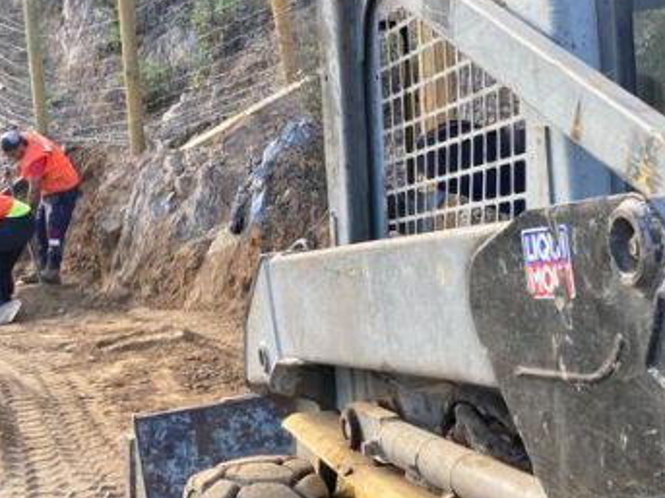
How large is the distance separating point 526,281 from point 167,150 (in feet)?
35.8

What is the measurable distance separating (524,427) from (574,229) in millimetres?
409

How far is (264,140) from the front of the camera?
11.7m

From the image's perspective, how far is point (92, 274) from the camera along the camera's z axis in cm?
1276

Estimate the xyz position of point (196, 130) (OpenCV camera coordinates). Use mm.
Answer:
(-1288, -1132, 13342)

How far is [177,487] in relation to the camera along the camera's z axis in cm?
463

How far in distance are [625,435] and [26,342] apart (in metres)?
9.29

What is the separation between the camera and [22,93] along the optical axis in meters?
17.8

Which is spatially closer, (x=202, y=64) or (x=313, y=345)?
(x=313, y=345)

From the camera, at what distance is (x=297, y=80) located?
12.3 metres

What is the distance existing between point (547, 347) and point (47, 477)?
17.9 feet

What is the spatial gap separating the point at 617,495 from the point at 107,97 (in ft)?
49.3

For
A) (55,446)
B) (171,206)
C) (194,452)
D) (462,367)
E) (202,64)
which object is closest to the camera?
(462,367)

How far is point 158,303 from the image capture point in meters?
11.5

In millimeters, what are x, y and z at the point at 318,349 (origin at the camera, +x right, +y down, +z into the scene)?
(-32, 248, 3396)

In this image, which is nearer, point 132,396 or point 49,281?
point 132,396

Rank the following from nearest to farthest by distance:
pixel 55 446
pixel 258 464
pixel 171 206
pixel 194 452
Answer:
pixel 258 464 → pixel 194 452 → pixel 55 446 → pixel 171 206

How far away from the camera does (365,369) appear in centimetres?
309

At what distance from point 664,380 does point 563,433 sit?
1.11 feet

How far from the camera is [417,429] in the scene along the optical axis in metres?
3.03

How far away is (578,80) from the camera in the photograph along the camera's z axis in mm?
2182

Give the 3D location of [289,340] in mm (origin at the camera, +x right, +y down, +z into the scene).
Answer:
(-110, 240, 3646)
